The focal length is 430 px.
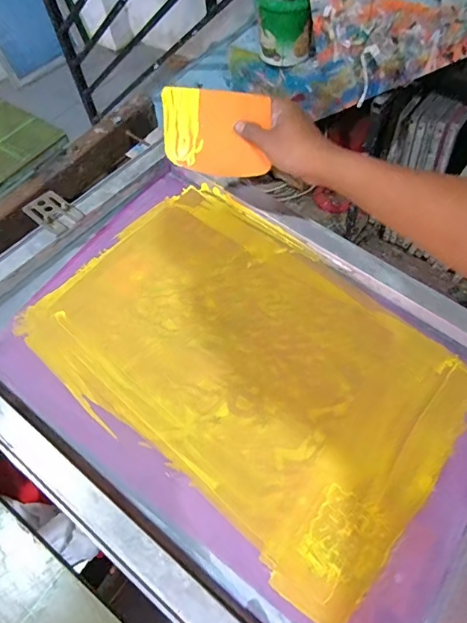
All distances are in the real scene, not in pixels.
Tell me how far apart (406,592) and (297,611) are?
0.10 m

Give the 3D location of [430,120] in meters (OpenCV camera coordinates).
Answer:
(0.567, -0.549, 1.212)

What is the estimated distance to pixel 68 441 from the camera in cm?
47.9

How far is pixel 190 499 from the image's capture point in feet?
1.49

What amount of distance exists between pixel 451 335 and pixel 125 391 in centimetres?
41.1

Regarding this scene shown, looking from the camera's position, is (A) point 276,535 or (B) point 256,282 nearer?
(A) point 276,535

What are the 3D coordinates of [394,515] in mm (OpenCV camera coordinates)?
(167, 211, 446)

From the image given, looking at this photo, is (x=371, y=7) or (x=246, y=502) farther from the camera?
(x=371, y=7)

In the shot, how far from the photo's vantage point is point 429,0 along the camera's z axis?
2.926 feet

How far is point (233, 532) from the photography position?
43.6 cm

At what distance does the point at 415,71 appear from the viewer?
3.269 ft

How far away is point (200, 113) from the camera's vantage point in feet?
1.69

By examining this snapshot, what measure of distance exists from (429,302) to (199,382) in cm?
30.8

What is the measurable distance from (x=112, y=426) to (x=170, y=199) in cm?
34.7

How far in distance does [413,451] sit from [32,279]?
516 millimetres

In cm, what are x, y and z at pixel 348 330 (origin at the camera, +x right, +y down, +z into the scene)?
(14.9, 2.4, 55.2)

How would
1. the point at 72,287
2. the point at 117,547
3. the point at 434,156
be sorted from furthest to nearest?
1. the point at 434,156
2. the point at 72,287
3. the point at 117,547

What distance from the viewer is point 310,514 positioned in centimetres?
44.7

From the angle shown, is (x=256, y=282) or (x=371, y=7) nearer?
(x=256, y=282)

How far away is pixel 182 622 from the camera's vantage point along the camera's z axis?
384mm

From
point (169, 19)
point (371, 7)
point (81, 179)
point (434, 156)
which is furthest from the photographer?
point (169, 19)

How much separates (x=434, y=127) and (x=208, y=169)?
967 millimetres

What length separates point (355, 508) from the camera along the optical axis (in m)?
0.45
